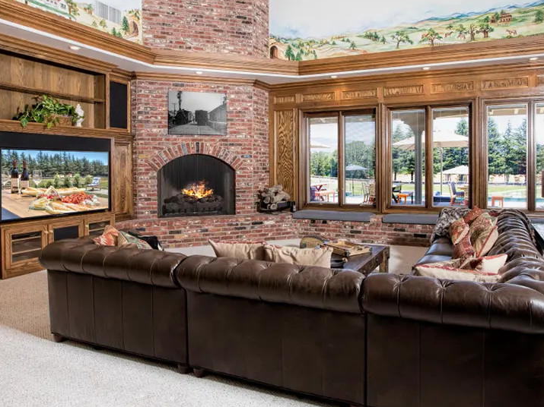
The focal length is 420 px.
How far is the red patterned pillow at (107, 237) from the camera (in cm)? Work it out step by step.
Edges: (93, 238), (118, 238)
True size ~ 18.5 cm
Size in the image = 118 - 93 = 25 px
Distance = focal length * true size / size in the image = 420 * 18.5 / 25 = 310.8 cm
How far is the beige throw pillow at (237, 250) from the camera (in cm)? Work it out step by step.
Edges: (212, 249), (265, 252)
True size ~ 33.4 cm
Size in the image = sqrt((265 - 212)**2 + (252 - 249)**2) = 53 px
Distance = focal length * true size / size in the image = 420 * 33.4 / 53 = 264.7 cm
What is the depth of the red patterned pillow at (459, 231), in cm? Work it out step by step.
Edges: (458, 219), (458, 243)
True size ~ 24.9 cm
Size in the image = 243 - 219 = 24 px
Distance = focal length * true size / size in the image = 420 * 24.9 / 24 = 435.8 cm
